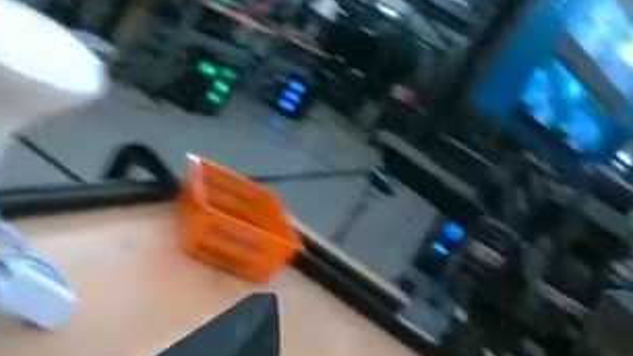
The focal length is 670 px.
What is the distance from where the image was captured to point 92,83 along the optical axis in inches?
14.53

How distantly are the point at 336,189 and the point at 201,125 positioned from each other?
3.635ft

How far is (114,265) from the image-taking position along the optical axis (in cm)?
56.1

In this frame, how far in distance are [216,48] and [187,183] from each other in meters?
4.325

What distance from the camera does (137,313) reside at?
0.514m

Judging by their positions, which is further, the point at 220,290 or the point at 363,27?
the point at 363,27

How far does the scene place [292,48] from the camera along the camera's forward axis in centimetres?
538.0

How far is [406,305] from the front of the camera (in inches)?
32.05

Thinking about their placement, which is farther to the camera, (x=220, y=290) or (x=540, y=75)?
(x=540, y=75)

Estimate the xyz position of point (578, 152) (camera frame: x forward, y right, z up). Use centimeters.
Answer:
(151.8, 61.0, 6.0)

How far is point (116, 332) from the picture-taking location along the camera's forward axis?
0.476 m

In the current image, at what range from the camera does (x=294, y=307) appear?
2.239ft

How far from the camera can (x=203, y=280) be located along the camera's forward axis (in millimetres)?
625

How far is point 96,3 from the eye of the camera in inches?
174.83

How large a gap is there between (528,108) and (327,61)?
13.577 ft

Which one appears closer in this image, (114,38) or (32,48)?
(32,48)

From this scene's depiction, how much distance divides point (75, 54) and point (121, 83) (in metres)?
4.551

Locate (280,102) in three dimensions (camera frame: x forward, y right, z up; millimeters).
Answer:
(5432, -279, 600)

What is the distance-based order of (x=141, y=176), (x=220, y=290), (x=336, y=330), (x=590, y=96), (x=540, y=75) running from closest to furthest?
1. (x=220, y=290)
2. (x=336, y=330)
3. (x=141, y=176)
4. (x=540, y=75)
5. (x=590, y=96)

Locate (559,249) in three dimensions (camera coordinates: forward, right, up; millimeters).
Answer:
(583, 218, -64)

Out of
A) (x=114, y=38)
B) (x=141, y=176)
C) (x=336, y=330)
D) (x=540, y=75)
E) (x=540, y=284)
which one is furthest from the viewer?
(x=114, y=38)

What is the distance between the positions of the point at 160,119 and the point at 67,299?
13.890 feet

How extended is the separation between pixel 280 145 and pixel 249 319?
521.1 centimetres
